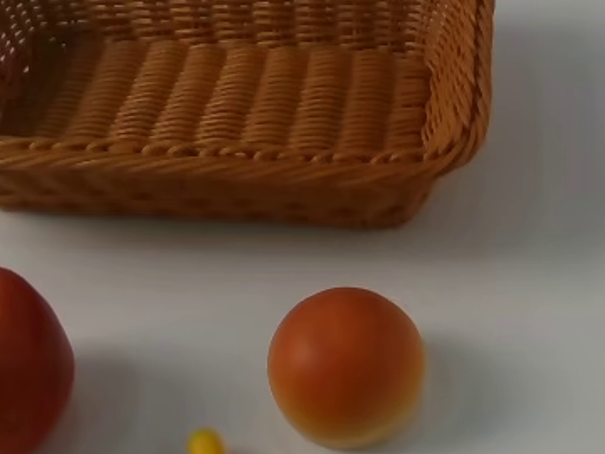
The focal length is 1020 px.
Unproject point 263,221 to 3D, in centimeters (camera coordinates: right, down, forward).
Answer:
(-2.0, -0.3, 52.6)

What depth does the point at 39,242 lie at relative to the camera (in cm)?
53.2

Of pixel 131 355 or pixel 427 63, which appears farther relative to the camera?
pixel 427 63

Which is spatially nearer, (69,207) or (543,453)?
(543,453)

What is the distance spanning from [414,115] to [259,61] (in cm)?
10.8

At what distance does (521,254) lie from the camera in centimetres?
50.1

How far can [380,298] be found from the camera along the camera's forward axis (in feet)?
1.405

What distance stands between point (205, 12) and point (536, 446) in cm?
34.2

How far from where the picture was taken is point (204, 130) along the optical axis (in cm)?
57.6

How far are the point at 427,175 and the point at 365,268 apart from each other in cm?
6.7

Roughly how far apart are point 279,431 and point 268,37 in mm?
280

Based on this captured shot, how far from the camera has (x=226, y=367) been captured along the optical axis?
0.465 metres

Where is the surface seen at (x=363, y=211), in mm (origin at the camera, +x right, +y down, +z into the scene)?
(30, -8, 500)

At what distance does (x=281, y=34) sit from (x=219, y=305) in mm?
207

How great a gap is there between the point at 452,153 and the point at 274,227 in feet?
0.365

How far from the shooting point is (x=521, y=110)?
580 mm

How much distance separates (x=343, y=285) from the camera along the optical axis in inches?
19.53

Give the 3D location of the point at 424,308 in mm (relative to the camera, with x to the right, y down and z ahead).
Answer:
(58, 39, 482)

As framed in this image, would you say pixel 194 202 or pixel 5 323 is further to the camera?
pixel 194 202

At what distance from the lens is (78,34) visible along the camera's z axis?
2.136 ft

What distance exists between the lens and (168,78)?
2.023ft
